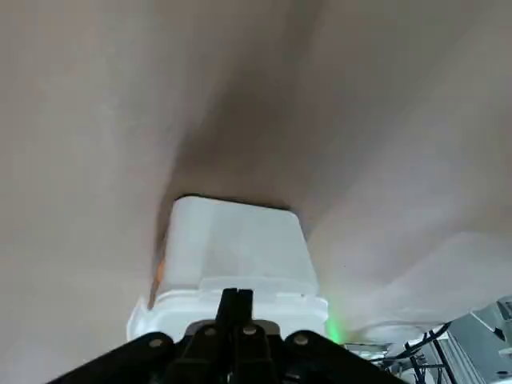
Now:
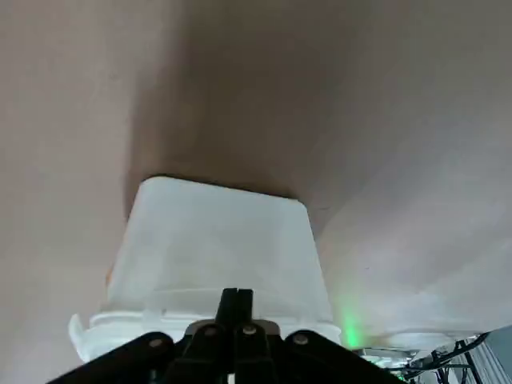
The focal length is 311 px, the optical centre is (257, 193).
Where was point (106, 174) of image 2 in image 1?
[148, 195]
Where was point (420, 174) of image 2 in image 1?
[380, 189]
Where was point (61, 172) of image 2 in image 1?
[114, 194]
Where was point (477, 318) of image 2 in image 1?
[438, 308]
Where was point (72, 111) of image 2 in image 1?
[135, 151]
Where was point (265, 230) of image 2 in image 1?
[270, 233]
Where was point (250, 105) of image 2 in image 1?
[262, 145]
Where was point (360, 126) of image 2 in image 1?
[337, 158]
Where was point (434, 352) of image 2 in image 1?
[406, 344]
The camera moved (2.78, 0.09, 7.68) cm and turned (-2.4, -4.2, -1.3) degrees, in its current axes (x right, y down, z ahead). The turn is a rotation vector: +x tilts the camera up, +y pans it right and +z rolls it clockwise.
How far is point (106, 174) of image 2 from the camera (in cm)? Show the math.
Same point in image 1: (148, 195)
Lens distortion: small
Corrected for the turn = (148, 195) rotated by (2.4, 4.2, 1.3) degrees = (173, 180)
Disparity in x = 173 - 106 = 67 px
Pixels from centre = 173 - 257 = -84 px
Depth = (focal length * move right - pixels from centre * move ahead) / disparity = (311 * 2.78 - (-84) * 7.68) / 67 = (864.58 - (-645.12)) / 67 = 1509.7 / 67 = 22.5 cm
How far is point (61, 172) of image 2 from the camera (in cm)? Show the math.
Same point in image 1: (114, 194)
Lens distortion: small
Corrected for the turn = (114, 194) rotated by (2.4, 4.2, 1.3) degrees = (141, 178)
Disparity in x = 141 - 61 = 80 px
Pixels from centre = 141 - 257 = -116 px
Depth = (focal length * move right - pixels from centre * move ahead) / disparity = (311 * 2.78 - (-116) * 7.68) / 80 = (864.58 - (-890.88)) / 80 = 1755.46 / 80 = 21.9 cm
